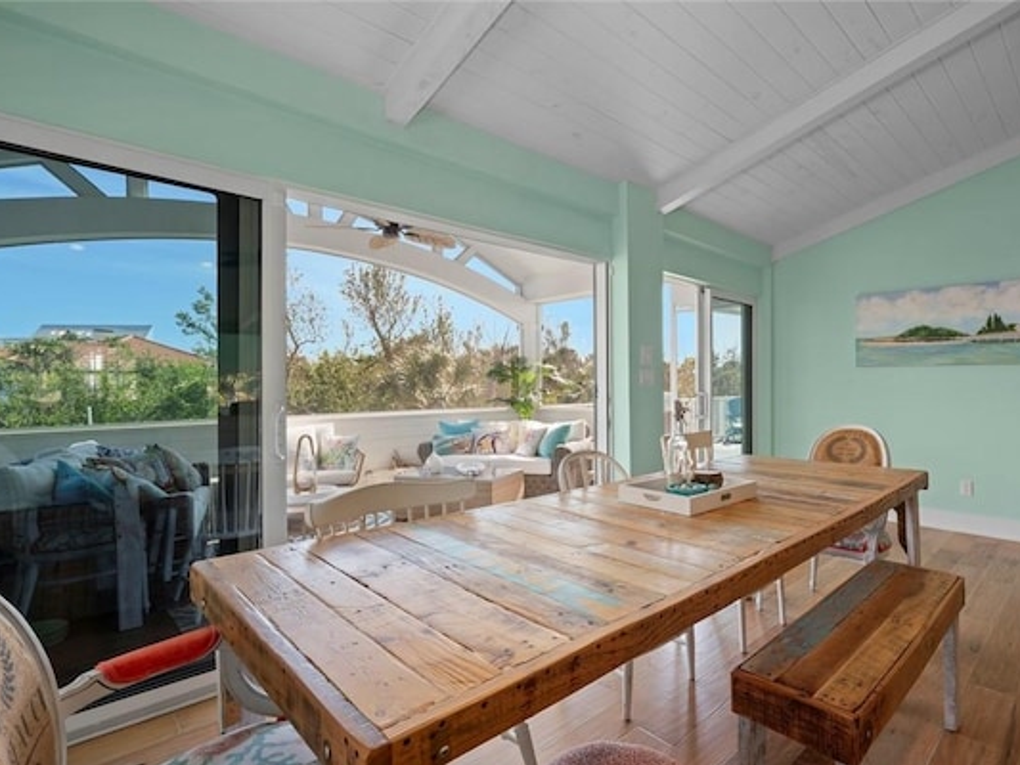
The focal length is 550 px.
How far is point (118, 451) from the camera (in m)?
1.922
